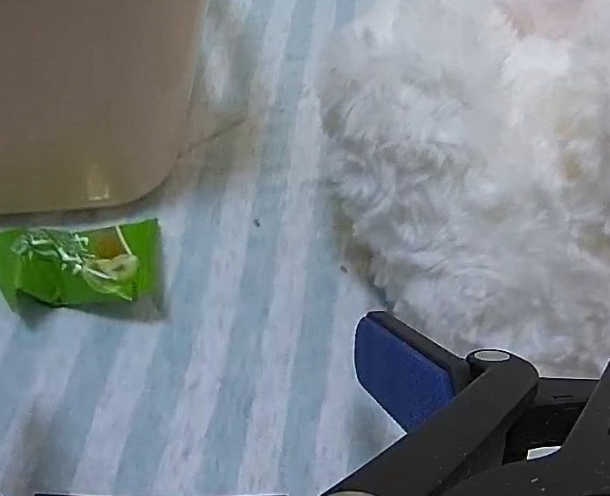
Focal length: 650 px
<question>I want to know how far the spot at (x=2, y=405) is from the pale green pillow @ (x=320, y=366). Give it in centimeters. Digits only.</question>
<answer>No pale green pillow in this image.</answer>
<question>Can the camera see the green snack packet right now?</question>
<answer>Yes.</answer>
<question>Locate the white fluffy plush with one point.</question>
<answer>(x=544, y=157)</answer>
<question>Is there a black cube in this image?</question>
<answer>No.</answer>
